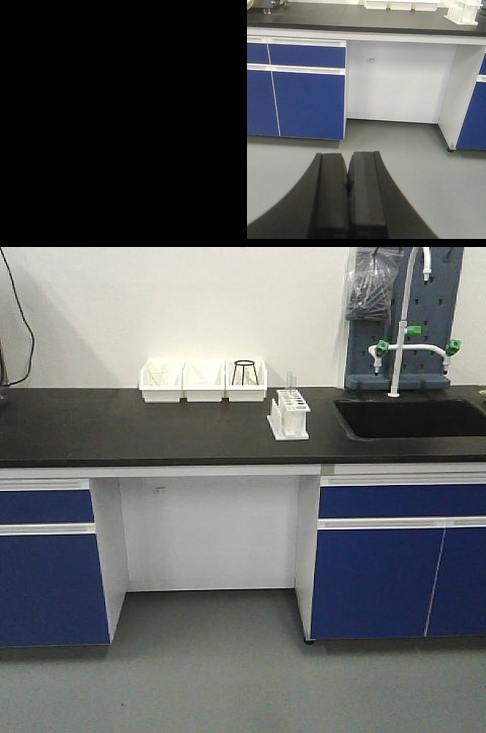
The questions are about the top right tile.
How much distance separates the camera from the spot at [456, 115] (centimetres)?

145.3 centimetres.

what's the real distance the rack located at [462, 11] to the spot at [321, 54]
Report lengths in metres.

I get 0.722 metres.

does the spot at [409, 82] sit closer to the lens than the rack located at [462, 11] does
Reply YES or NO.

NO.

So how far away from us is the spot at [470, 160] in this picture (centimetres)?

I'd estimate 149.0 centimetres.

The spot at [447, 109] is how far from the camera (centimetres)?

It's roughly 159.3 centimetres from the lens.

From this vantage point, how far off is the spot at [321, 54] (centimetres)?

That's 120.3 centimetres.

